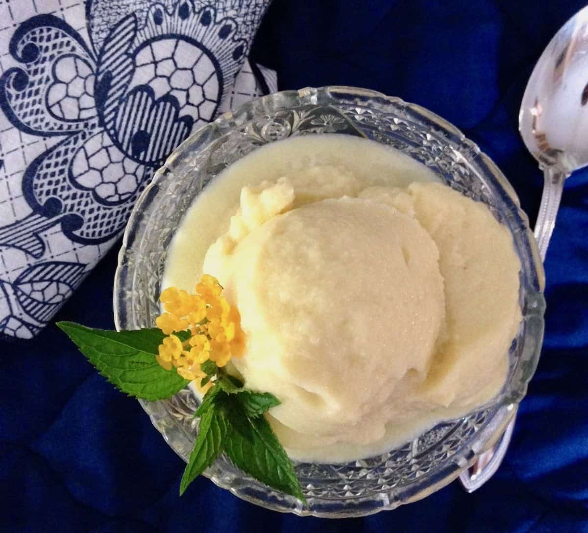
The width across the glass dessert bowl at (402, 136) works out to 134 mm.
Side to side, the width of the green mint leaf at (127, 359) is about 18 mm.
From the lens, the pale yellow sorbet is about 240 mm away.
